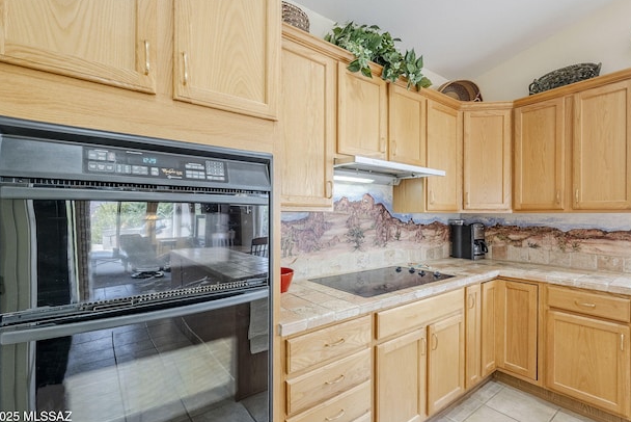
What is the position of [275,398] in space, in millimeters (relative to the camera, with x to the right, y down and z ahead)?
(-159, 742, 1194)

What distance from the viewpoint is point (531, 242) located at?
2855 mm

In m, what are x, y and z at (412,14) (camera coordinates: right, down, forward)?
(0.71, -1.44, 2.25)

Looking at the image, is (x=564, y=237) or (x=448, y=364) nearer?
(x=448, y=364)

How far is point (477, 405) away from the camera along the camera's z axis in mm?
2217

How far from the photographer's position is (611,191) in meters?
2.20

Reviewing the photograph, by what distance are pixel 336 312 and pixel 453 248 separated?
7.09 ft

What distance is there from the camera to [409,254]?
2779 mm

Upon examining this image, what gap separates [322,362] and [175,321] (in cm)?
70

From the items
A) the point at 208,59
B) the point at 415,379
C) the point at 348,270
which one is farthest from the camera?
the point at 348,270

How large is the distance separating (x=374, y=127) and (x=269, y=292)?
1319 millimetres

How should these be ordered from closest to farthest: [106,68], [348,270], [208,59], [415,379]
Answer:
[106,68] < [208,59] < [415,379] < [348,270]

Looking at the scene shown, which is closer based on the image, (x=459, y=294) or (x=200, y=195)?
(x=200, y=195)

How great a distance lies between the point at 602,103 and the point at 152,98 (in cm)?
296

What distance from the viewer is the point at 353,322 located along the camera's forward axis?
148 centimetres

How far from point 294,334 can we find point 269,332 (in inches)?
5.4

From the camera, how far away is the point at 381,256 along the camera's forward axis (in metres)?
2.56

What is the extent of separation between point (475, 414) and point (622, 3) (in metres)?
3.32

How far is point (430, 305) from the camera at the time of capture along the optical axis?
187 centimetres

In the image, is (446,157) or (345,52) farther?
(446,157)

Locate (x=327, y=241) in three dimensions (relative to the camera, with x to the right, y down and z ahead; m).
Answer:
(0.09, 0.22, 2.21)

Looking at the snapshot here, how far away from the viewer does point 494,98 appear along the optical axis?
3.13 m

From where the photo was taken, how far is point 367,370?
5.05ft
